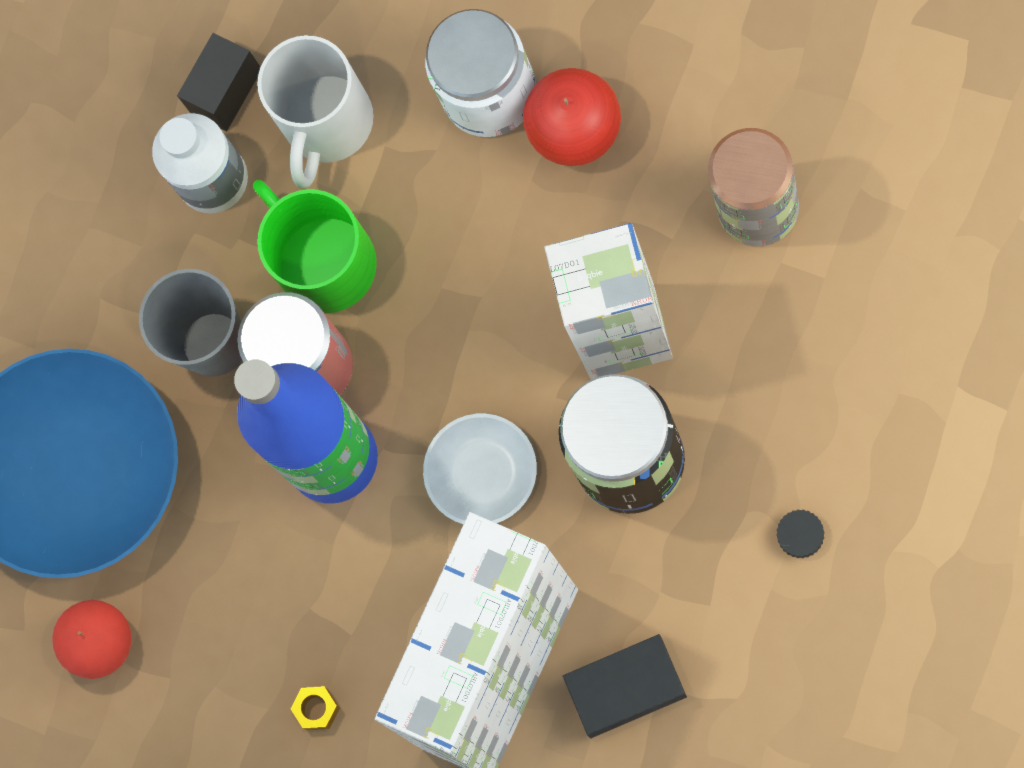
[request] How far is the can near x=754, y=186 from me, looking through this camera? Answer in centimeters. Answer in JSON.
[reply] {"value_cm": 245}
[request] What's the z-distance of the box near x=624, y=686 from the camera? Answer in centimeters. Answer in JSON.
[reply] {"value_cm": 248}
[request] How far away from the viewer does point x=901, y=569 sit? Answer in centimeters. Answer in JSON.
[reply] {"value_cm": 250}
